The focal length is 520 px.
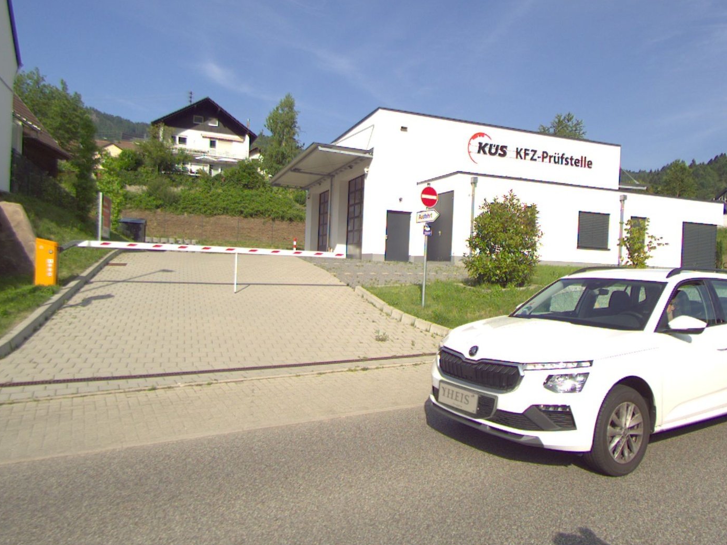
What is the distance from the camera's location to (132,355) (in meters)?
6.76

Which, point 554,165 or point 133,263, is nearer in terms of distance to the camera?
point 133,263

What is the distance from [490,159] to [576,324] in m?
20.3

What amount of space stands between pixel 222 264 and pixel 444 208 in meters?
8.79

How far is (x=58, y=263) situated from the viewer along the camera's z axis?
11694mm

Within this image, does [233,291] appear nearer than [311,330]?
No

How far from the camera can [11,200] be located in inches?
533

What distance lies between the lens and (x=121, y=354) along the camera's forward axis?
686 cm

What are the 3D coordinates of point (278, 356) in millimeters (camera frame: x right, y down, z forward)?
(-1221, 1171, 7466)

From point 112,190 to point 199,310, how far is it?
23.0m

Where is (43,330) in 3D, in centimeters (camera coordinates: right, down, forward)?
(-467, 81, 756)

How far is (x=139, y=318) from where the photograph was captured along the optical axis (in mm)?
8578

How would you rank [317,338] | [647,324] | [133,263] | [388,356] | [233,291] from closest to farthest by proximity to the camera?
[647,324], [388,356], [317,338], [233,291], [133,263]

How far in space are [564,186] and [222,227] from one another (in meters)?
34.4

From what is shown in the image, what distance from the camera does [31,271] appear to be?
9.96 metres

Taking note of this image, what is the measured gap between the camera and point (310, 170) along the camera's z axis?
27439 mm

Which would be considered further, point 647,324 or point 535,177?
point 535,177

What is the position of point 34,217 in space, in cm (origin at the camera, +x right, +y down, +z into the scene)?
(-863, -139, 1354)

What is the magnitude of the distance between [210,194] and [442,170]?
110 ft

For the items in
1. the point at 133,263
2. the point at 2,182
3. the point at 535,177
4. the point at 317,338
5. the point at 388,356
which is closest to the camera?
the point at 388,356

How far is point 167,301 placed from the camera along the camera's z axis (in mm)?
9871

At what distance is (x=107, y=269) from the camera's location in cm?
1282

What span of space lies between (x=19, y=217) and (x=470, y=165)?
17.6 meters
